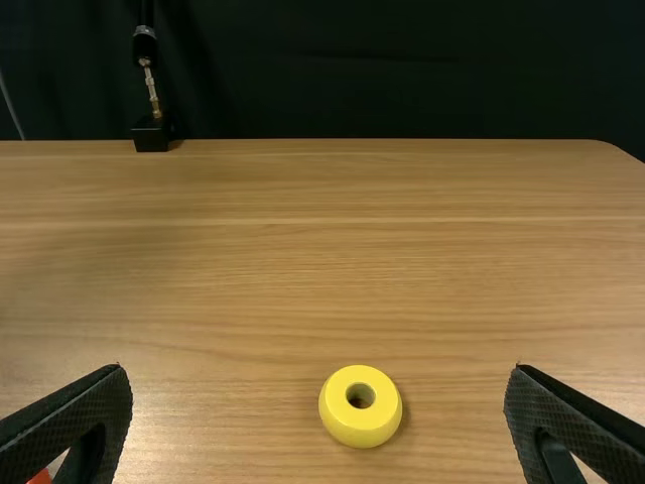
How far from the camera would you say the spot at (103, 40) is?

62.8 cm

How far from the camera would you say the spot at (417, 80) is?

65.2 cm

How far from the camera would you say the spot at (22, 239) is?

38.9 cm

How far from the camera would you say the spot at (279, 18) is?

61.5 cm

How far from the camera would you say the spot at (106, 147) is?

57.3 cm

How far from the camera would you say the spot at (557, 428) is?

7.4 cm

What depth does the camera see the spot at (420, 169) at?

51.4 cm

how far is it the spot at (420, 169) to the spot at (106, 147)

45.3 cm

